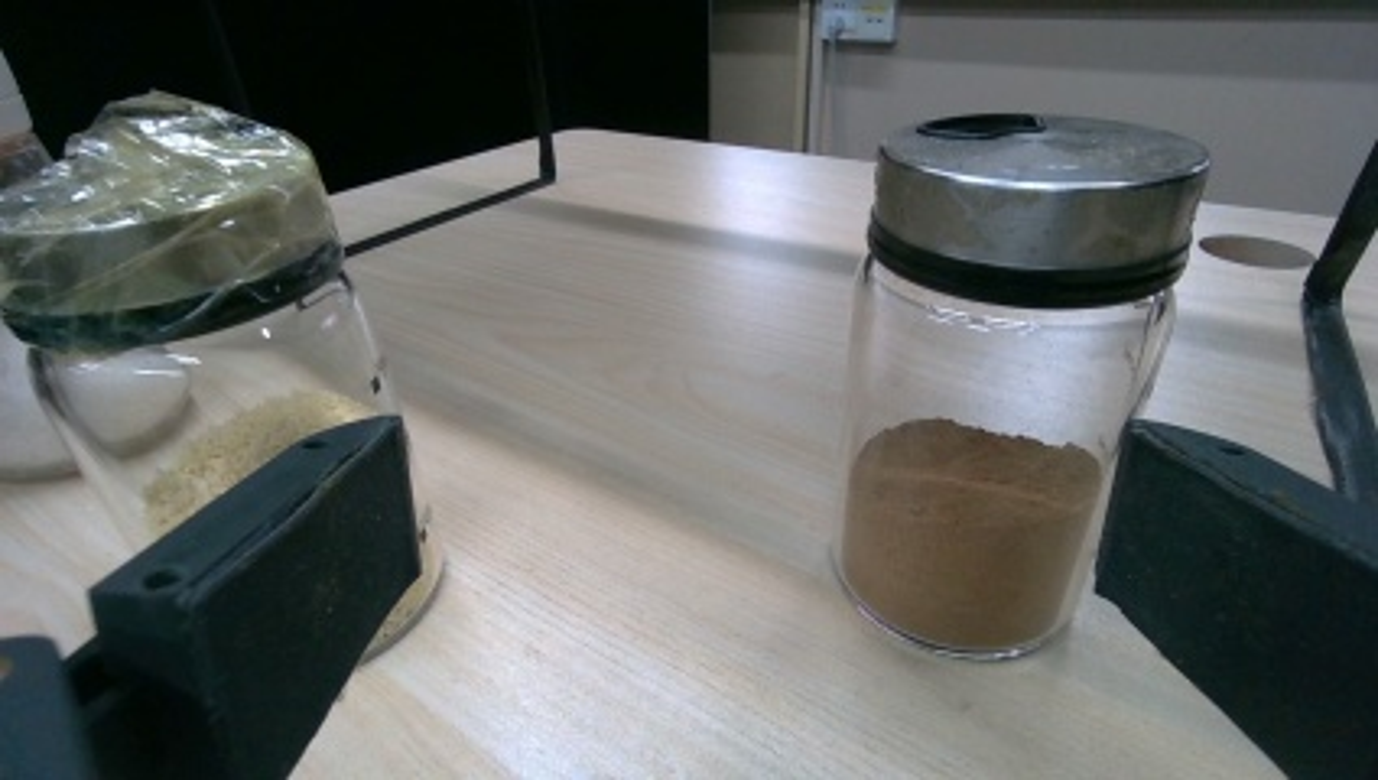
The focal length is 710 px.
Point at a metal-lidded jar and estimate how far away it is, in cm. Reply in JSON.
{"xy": [1035, 206], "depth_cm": 10.9}
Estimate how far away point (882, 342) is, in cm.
13.9
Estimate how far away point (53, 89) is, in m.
0.85
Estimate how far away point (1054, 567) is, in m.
0.15
